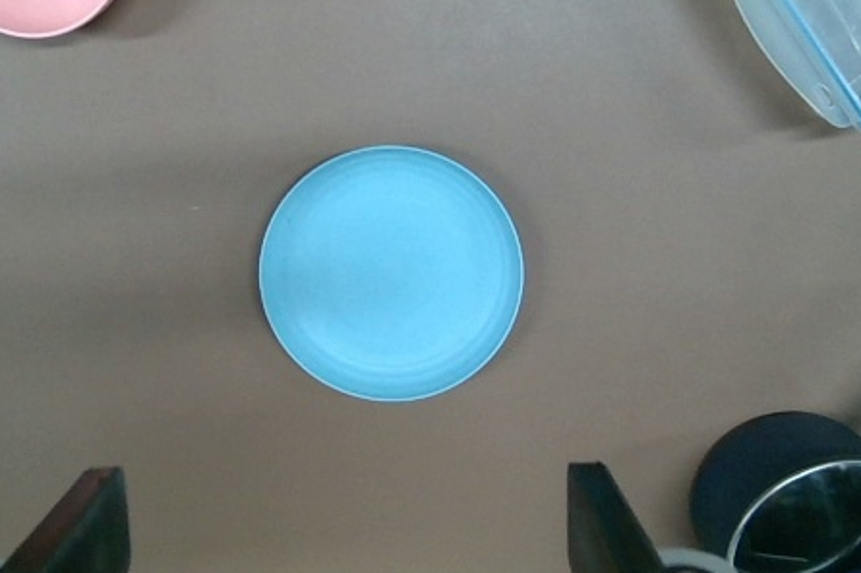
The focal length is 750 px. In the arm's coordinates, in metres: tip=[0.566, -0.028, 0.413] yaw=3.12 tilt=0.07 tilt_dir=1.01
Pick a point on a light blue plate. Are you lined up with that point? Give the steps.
Light blue plate: pixel (391, 271)
Where the gripper would land: (398, 185)
Gap right in the image ≈ -0.007 m
Gap up in the image ≈ -0.068 m
Image right, in the arm's axes = (cos(yaw), sin(yaw)) = (cos(3.12), sin(3.12)) = (-1.000, 0.022)
Image up, in the arm's axes = (-sin(yaw), cos(yaw)) = (-0.022, -1.000)
Move = gap right × image right + gap up × image up = -0.007 × (-1.000, 0.022) + (-0.068) × (-0.022, -1.000) = (0.008, 0.068) m
Goal = tip + move = (0.566, -0.028) + (0.008, 0.068) = (0.574, 0.040) m
Distance to move = √(0.008² + 0.068²) = 0.068 m
Lined up (within 0.02 m)? 0.068 ≥ 0.02, so no
